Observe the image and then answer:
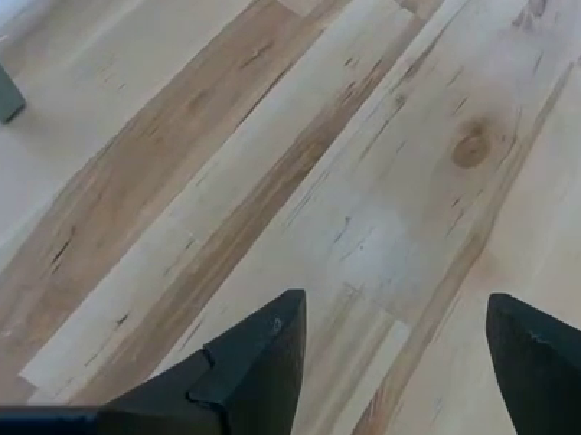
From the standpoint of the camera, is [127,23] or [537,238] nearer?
[537,238]

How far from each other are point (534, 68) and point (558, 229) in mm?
109

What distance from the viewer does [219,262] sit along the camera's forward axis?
9.06 inches

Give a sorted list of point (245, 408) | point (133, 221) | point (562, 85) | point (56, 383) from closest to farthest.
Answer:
1. point (245, 408)
2. point (56, 383)
3. point (133, 221)
4. point (562, 85)

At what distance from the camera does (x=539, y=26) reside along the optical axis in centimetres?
29.5

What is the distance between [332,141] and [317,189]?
2.9cm

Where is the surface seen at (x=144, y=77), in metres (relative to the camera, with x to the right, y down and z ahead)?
(-0.075, -0.073, 0.260)

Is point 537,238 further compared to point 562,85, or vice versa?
point 562,85

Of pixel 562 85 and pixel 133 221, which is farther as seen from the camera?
pixel 562 85

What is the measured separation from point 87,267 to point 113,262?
11 mm

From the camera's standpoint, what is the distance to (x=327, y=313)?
0.225m

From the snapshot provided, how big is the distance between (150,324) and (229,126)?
0.108 m

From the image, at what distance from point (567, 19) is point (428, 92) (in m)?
0.127

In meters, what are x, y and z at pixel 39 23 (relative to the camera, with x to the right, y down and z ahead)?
(-0.129, -0.101, 0.266)

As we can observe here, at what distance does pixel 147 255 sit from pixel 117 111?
78mm

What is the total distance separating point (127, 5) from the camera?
0.899ft

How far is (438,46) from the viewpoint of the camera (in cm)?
28.2

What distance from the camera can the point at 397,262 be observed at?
0.771 ft

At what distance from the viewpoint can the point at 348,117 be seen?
0.261 m

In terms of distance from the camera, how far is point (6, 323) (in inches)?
8.52

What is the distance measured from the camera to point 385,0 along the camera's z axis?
0.953 ft

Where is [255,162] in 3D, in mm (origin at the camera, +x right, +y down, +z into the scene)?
(-17, -29, 249)

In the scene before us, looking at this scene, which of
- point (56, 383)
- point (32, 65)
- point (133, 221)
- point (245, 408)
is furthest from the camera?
point (32, 65)
